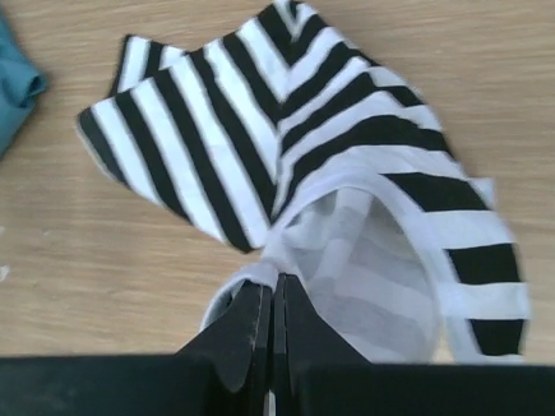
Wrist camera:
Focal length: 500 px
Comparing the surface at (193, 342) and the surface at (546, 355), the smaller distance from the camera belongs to the surface at (193, 342).
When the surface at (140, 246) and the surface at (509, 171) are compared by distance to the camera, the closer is the surface at (509, 171).
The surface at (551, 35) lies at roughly 33.8 cm from the camera.
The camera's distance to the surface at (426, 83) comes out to 36.8 cm.
